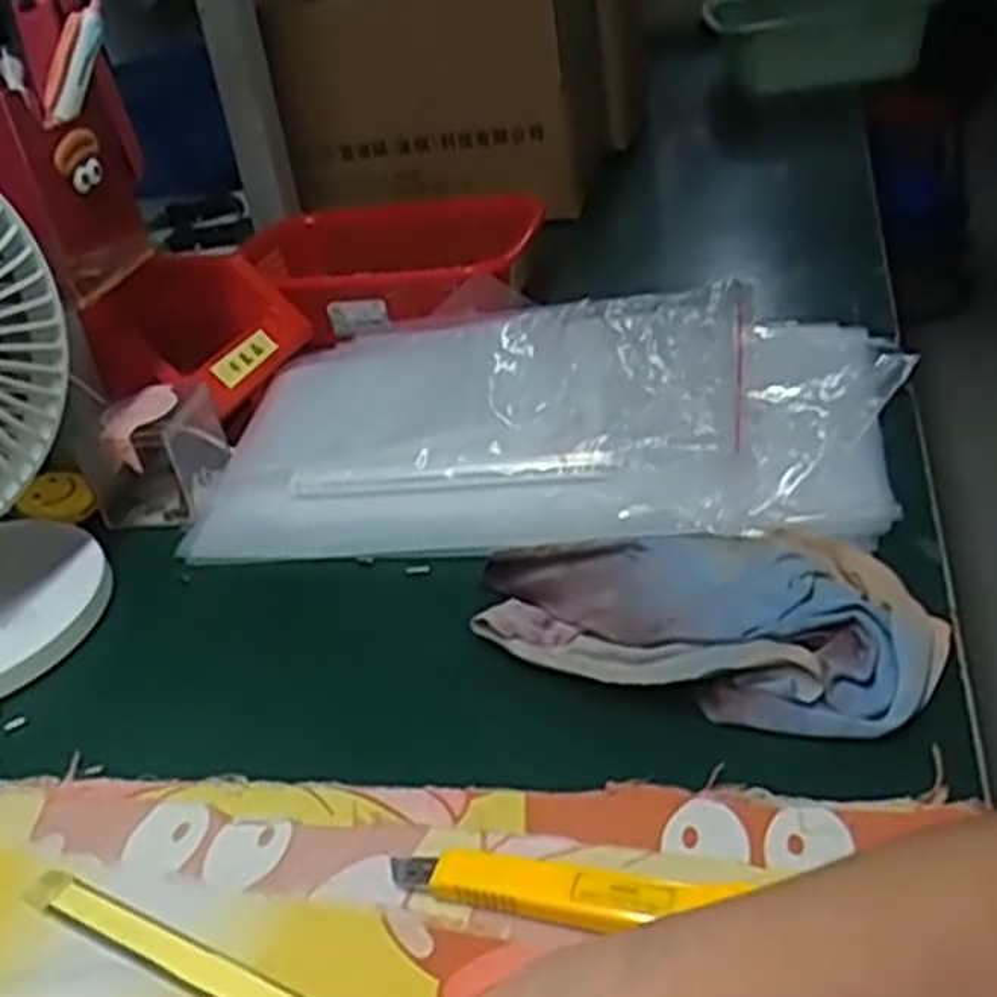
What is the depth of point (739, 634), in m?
0.411
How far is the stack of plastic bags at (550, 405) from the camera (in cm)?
56.5
